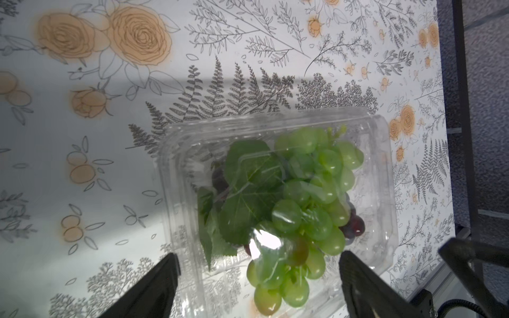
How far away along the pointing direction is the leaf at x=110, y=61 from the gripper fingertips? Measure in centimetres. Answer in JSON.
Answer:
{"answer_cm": 8}
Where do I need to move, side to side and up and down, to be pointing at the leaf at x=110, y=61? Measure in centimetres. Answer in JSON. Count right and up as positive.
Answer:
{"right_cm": -10, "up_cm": 9}
